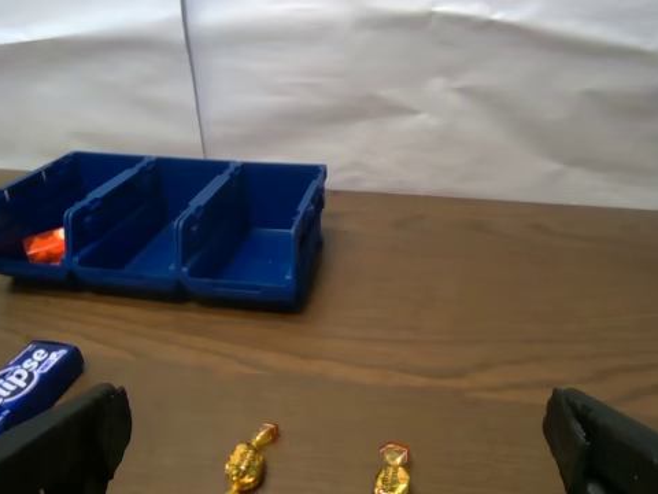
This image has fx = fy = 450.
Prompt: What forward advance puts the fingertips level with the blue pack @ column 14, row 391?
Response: 0.130 meters

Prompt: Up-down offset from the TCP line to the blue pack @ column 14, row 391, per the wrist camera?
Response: down by 0.139 meters

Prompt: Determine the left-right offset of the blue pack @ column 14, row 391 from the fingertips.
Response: left by 0.211 meters

